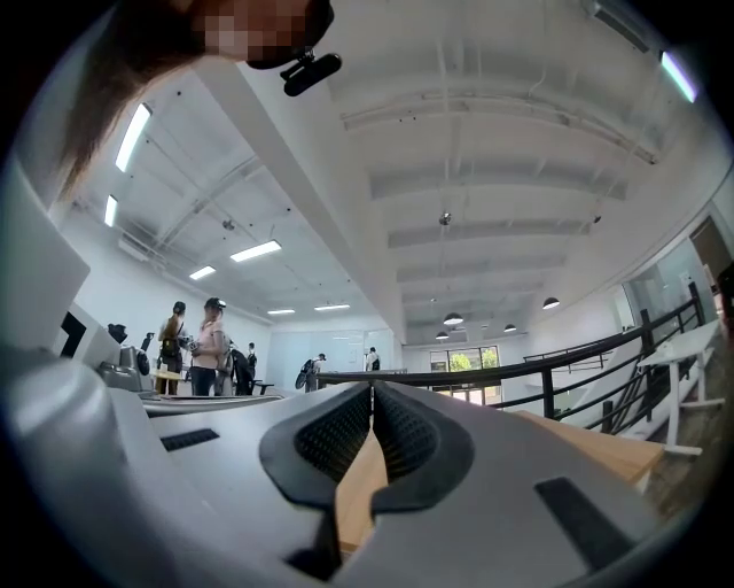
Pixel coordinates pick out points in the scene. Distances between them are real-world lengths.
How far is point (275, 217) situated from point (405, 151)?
2641 mm

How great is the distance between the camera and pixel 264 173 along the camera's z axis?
2.190 meters

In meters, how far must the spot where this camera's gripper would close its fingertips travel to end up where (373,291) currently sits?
2.589

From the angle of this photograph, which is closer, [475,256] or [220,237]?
[220,237]

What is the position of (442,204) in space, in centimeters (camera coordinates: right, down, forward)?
(133.9, -170.0, 293.8)

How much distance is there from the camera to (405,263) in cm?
468.6

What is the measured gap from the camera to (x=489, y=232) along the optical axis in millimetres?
3372

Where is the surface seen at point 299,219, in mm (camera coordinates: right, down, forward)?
(-1411, -1495, 3164)

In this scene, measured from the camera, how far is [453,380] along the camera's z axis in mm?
937

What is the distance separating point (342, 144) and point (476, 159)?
6.620ft

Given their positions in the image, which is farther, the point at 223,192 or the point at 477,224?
the point at 477,224

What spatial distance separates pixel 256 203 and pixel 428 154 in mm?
3060

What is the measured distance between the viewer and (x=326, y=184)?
1246 millimetres

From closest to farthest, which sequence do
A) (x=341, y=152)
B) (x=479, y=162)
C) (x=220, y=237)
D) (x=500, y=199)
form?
(x=341, y=152)
(x=479, y=162)
(x=500, y=199)
(x=220, y=237)

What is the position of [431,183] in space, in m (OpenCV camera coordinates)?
(0.986, -1.818, 2.462)

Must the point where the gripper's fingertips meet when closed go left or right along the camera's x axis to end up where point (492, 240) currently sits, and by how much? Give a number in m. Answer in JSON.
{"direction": "right", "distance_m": 2.953}

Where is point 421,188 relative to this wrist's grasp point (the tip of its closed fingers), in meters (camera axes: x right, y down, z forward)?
(0.823, -1.772, 2.401)

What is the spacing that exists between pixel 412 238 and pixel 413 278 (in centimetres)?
149.0

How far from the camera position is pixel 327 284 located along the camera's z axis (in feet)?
17.681

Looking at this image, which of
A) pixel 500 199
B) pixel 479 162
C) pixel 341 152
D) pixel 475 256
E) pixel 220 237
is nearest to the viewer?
pixel 341 152

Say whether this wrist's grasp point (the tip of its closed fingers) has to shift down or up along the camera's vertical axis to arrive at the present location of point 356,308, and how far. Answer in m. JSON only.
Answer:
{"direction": "down", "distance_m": 0.443}

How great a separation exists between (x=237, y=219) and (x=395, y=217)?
326.6 centimetres

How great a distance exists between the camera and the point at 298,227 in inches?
131.75

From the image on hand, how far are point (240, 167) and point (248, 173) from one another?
16.4 cm

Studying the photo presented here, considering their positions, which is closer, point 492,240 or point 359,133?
point 359,133

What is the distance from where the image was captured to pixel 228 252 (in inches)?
149.07

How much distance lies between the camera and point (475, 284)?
5203mm
